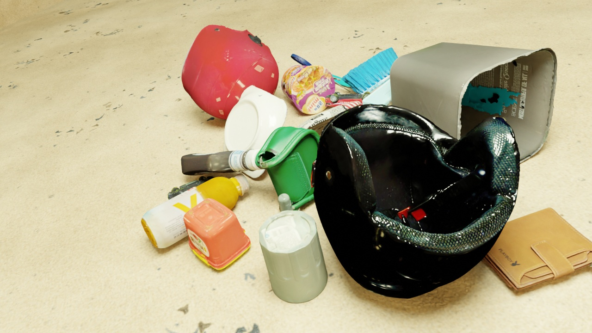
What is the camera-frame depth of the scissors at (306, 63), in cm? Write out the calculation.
Edges: (290, 55), (350, 87)
True span across the view ≈ 16.6 cm
Span in the image = √((350 - 290)² + (87 - 55)²) = 68 px
Focal length ≈ 420 px
Distance from the camera = focal length · true span / span in the image = 420 · 16.6 / 68 = 102.5 cm
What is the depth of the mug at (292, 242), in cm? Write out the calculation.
Edges: (279, 195), (304, 302)
True span across the view ≈ 15.6 cm
Span in the image = √((304 - 279)² + (302 - 195)²) = 110 px
Distance from the camera = focal length · true span / span in the image = 420 · 15.6 / 110 = 59.6 cm
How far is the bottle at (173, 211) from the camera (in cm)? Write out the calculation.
Edges: (145, 234), (247, 179)
True span across the view ≈ 19.8 cm
Span in the image = √((247 - 145)² + (234 - 179)²) = 116 px
Distance from the camera = focal length · true span / span in the image = 420 · 19.8 / 116 = 71.7 cm
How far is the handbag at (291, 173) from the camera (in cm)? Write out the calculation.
Edges: (293, 127), (294, 209)
True span across the view ≈ 14.1 cm
Span in the image = √((294 - 293)² + (209 - 127)²) = 82 px
Distance from the camera = focal length · true span / span in the image = 420 · 14.1 / 82 = 72.2 cm
